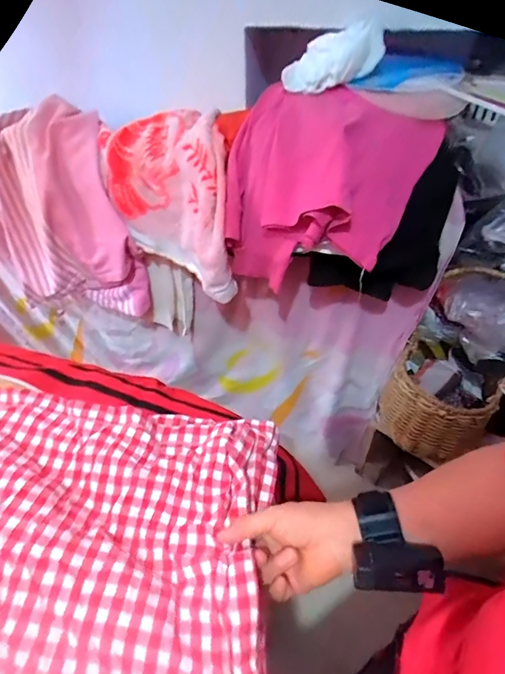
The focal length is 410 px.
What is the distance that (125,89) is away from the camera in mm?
1072

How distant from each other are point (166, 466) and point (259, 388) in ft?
1.839

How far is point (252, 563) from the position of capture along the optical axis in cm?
37.2

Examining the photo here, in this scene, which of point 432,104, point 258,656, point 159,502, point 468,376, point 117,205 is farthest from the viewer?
point 468,376

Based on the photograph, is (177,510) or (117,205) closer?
(177,510)

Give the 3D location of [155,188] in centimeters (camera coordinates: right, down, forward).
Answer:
(-16.3, -24.7, 69.3)

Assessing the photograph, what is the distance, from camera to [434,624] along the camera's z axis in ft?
1.127

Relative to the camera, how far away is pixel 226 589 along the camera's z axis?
1.183 feet

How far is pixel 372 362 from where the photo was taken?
871mm

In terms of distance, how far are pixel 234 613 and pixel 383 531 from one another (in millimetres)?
144

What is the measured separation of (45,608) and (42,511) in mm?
85

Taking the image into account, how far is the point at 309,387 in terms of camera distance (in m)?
0.963

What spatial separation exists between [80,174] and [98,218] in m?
0.075

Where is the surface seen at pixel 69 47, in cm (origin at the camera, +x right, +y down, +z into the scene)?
(-46.6, -73.6, 105.3)

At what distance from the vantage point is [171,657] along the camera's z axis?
332 mm

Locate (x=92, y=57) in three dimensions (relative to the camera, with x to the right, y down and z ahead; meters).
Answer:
(-0.407, -0.708, 1.050)

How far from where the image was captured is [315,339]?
2.856ft

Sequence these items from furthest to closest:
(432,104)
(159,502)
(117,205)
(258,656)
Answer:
1. (117,205)
2. (432,104)
3. (159,502)
4. (258,656)

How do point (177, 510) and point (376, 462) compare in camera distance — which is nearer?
point (177, 510)

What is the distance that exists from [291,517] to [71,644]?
20.4cm

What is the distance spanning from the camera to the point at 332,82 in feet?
1.828

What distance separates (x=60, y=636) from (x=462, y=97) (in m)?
0.744

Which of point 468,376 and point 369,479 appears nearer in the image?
point 468,376
